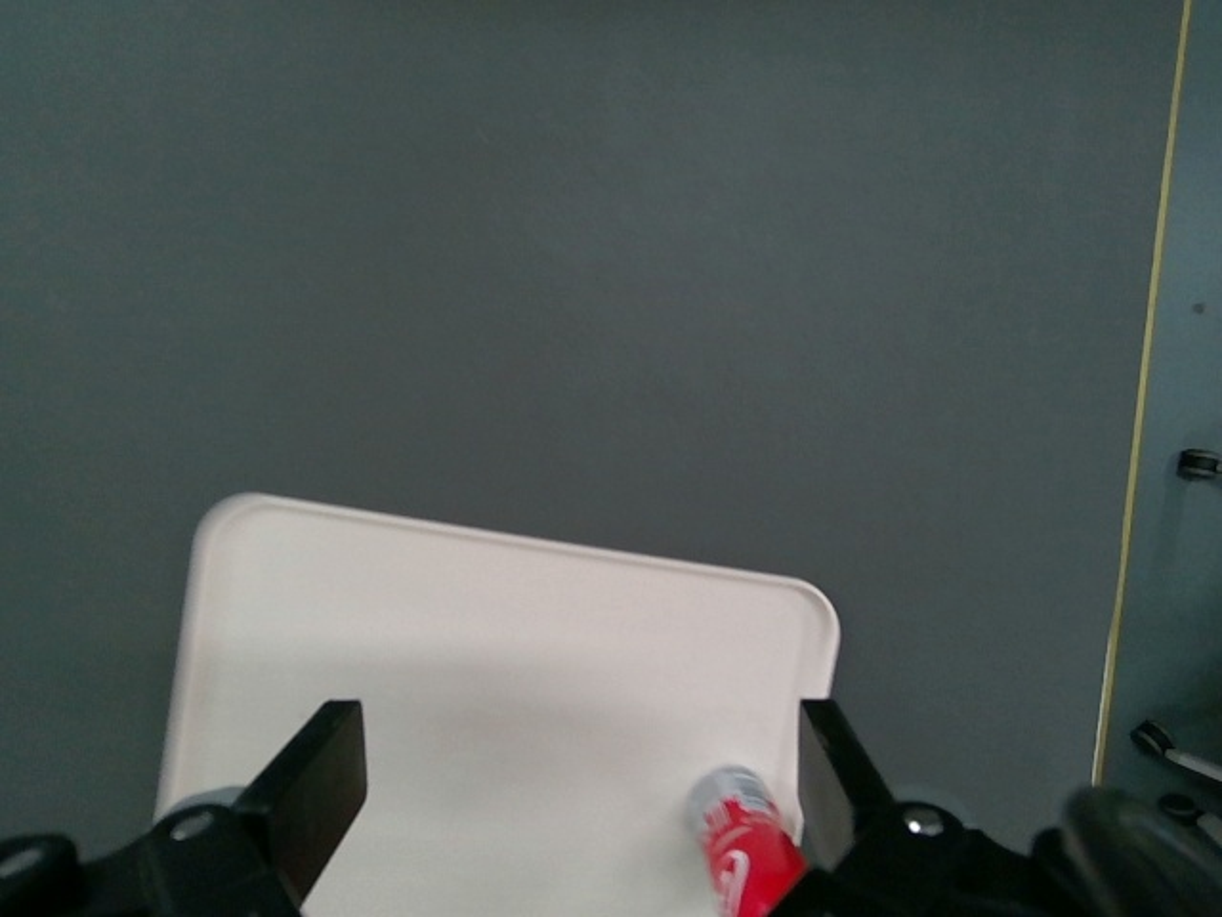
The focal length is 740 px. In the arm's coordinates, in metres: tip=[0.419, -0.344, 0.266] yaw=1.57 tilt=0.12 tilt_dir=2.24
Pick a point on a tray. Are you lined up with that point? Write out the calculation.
Tray: pixel (480, 652)
Spot straight below the gripper: (560, 531)
Error right in the image ≈ -0.047 m
Error up in the image ≈ -0.066 m
Image right, in the arm's axes = (cos(yaw), sin(yaw)) = (cos(1.57), sin(1.57)) = (0.001, 1.000)
Image up, in the arm's axes = (-sin(yaw), cos(yaw)) = (-1.000, 0.001)
Move = error right × image right + error up × image up = -0.047 × (0.001, 1.000) + (-0.066) × (-1.000, 0.001) = (0.066, -0.047) m
Goal = tip + move = (0.419, -0.344) + (0.066, -0.047) = (0.485, -0.391) m
Length of the move = √(0.066² + (-0.047)²) = 0.081 m
Lined up (within 0.02 m)? 0.081 ≥ 0.02, so no
